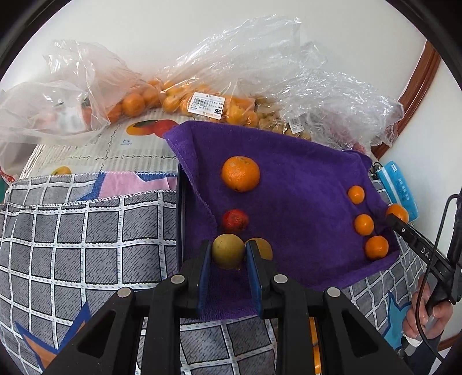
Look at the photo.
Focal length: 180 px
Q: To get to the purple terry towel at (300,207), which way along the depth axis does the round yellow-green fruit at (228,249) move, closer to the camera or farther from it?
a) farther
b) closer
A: a
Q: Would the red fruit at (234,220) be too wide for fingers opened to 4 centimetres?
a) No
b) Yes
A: a
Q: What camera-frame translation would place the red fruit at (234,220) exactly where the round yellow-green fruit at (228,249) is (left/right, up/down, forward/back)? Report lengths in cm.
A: Left by 0.6 centimetres, down by 1.4 centimetres, back by 4.2 centimetres.
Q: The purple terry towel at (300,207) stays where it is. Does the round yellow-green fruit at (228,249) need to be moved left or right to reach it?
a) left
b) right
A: b
